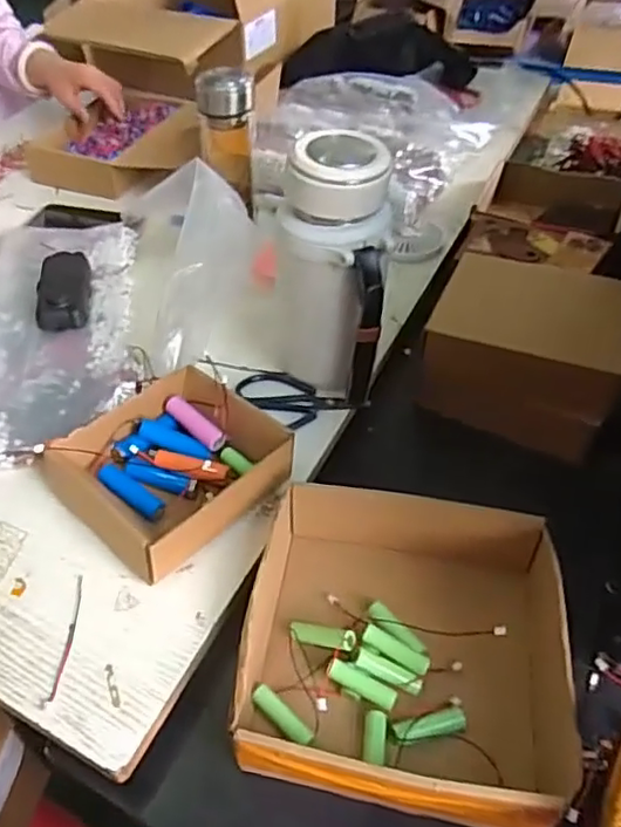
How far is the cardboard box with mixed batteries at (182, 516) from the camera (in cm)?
57.8
